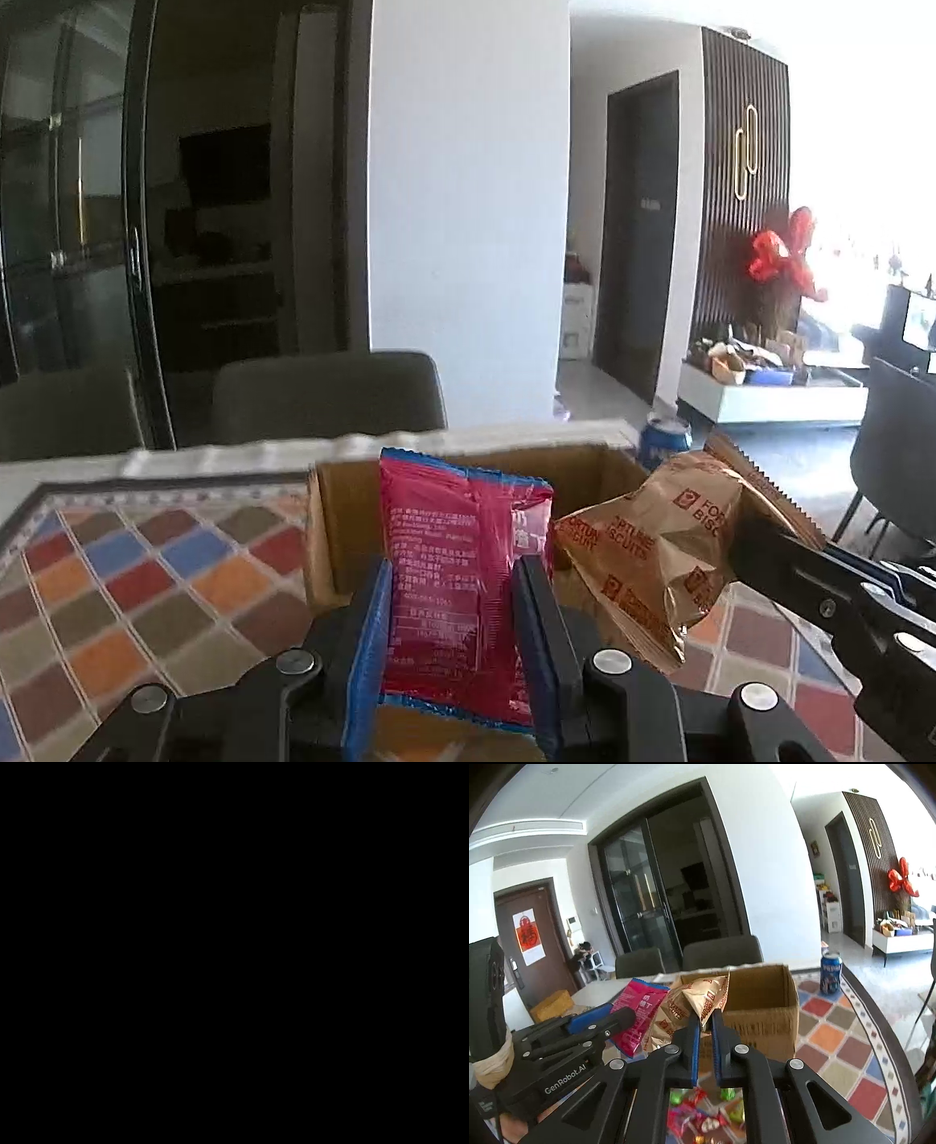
Q: If I'm looking through this camera, how far away is the pink snack packet near (458, 582)? Answer in a sentence.
A: Seen from the camera, the pink snack packet near (458, 582) lies at a depth of 12 cm.
Q: I want the one farther from the camera, the checked tablecloth near (56, 621) or the tan fortune biscuit bag near (652, 566). Answer in a sentence.
A: Checking the checked tablecloth near (56, 621) against the tan fortune biscuit bag near (652, 566), the farther from the camera turns out to be the checked tablecloth.
Q: Could you figure out which of the surface at (581, 270) and the surface at (562, 126) is farther away? Answer in a sentence.
A: As for the surface at (581, 270) and the surface at (562, 126), the farther away is the surface at (581, 270).
Q: Depth of the surface at (588, 758) from the viewer? Answer in a sentence.
A: From the lens, the surface at (588, 758) is about 6 cm away.
Q: ok so the surface at (669, 482) and the surface at (797, 262), which one is further away from the camera in this shot
Answer in a sentence.
A: Of the surface at (669, 482) and the surface at (797, 262), the one farther from the camera is the surface at (797, 262).
